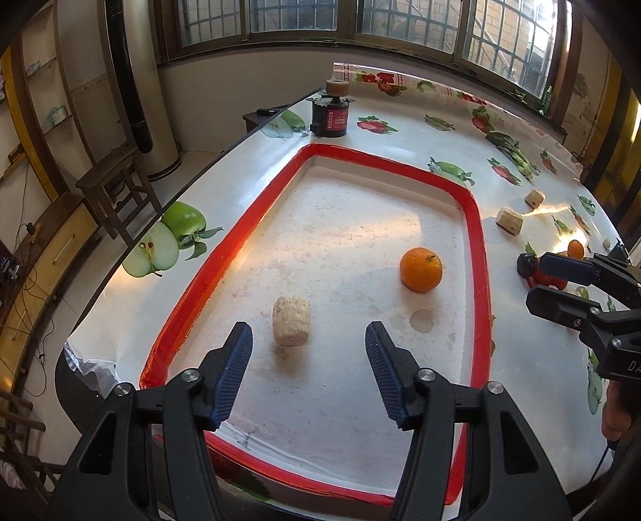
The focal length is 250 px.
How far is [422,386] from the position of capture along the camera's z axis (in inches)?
2.74

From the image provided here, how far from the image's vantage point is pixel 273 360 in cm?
15.5

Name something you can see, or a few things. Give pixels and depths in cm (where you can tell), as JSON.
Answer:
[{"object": "dark plum", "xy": [526, 265]}, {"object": "beige cap", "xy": [337, 87], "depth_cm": 29.3}, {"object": "beige block", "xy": [291, 321], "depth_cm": 14.8}, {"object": "wooden stool", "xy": [109, 170], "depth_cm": 92.4}, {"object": "tablecloth", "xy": [421, 132], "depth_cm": 39.3}, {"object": "red-rimmed white tray", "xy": [477, 241], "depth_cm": 19.9}]

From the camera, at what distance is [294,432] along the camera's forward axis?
0.127 m

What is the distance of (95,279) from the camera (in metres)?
1.047

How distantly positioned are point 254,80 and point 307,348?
1.634 metres

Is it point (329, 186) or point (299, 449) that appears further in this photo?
point (329, 186)

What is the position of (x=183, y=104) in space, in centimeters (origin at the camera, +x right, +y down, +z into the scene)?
(-95.9, -122.0, 143.7)

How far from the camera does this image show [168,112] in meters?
1.514

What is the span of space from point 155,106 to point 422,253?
194.0 centimetres

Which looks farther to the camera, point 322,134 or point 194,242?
point 322,134

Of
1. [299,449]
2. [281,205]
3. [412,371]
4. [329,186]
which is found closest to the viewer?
[412,371]

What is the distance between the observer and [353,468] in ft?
0.366

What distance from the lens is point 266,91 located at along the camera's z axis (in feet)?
4.167

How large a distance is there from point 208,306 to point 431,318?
0.569 feet

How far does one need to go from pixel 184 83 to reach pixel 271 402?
201.7 cm

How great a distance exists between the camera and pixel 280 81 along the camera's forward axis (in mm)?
1190

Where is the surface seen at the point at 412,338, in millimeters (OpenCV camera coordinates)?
(77, 55, 165)
